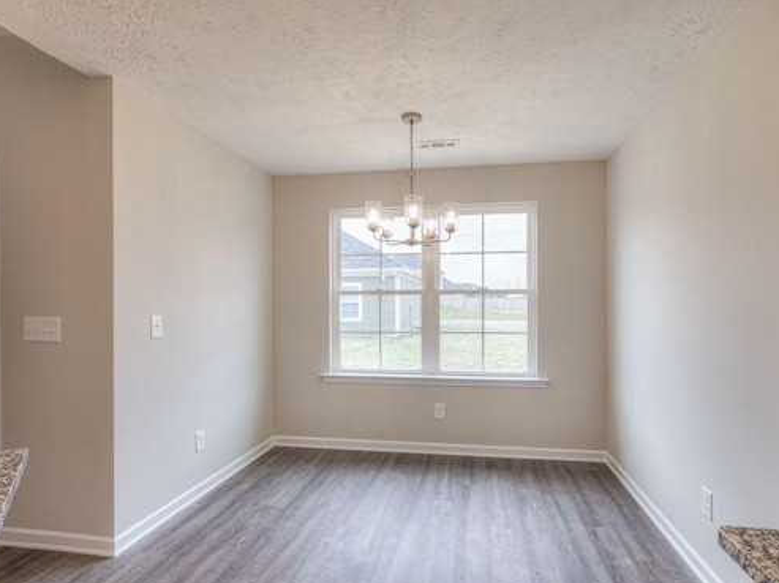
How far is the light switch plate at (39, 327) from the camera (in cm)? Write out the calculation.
Edges: (23, 329), (61, 329)
True size ≈ 19.6 cm
Size in the image = 61 − 23 = 38 px
Focal length ≈ 430 px
Distance from the camera = focal length × true size / size in the image = 430 × 19.6 / 38 = 221.8 cm
